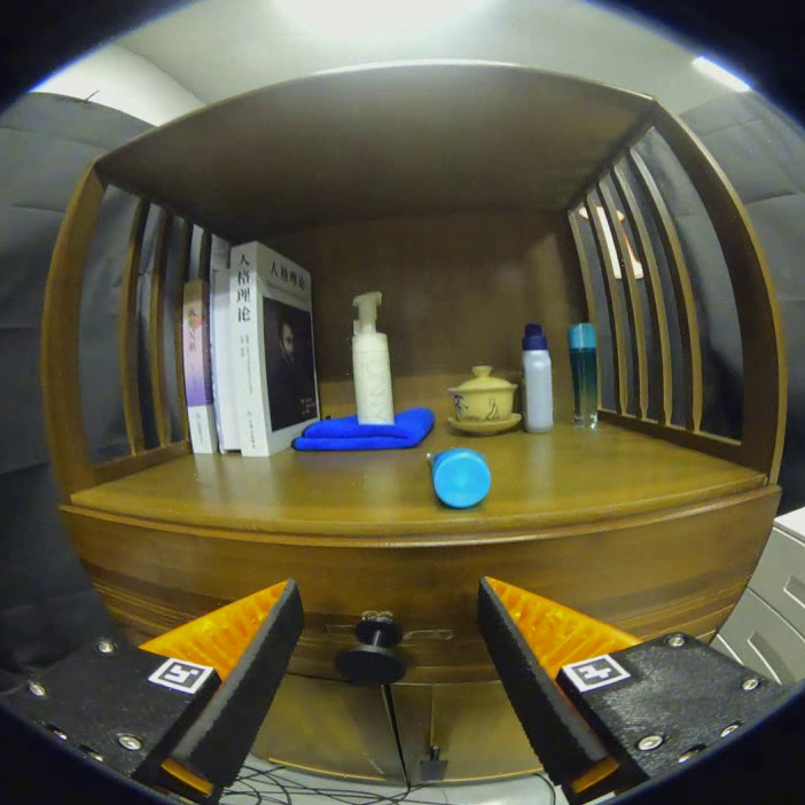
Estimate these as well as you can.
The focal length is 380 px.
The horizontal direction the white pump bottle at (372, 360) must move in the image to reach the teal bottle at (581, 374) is right.
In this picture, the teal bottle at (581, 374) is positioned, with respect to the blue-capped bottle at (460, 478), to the right.
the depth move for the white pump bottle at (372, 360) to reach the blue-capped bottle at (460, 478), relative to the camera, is closer
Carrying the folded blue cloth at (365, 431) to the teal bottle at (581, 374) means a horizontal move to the right in the frame.
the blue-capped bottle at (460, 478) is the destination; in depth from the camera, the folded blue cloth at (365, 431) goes closer
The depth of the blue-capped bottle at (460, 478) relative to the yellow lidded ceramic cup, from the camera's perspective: closer.
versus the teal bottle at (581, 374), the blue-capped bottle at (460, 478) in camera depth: closer
